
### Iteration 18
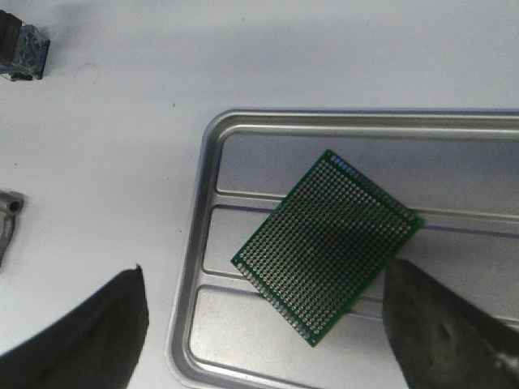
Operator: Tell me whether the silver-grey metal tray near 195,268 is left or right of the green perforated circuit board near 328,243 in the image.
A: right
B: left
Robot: B

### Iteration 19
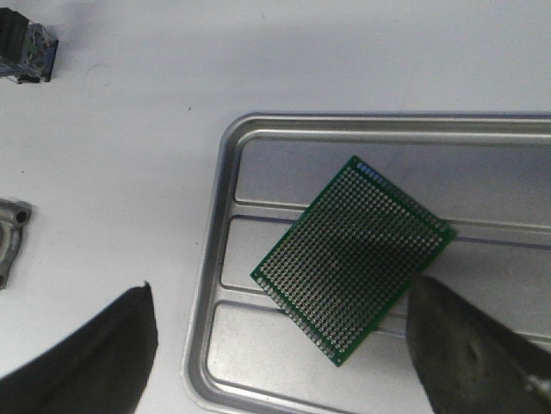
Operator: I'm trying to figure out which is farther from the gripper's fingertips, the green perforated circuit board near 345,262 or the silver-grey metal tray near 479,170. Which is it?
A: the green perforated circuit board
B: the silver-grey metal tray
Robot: B
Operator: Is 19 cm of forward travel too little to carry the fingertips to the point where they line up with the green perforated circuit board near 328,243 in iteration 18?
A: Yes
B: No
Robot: B
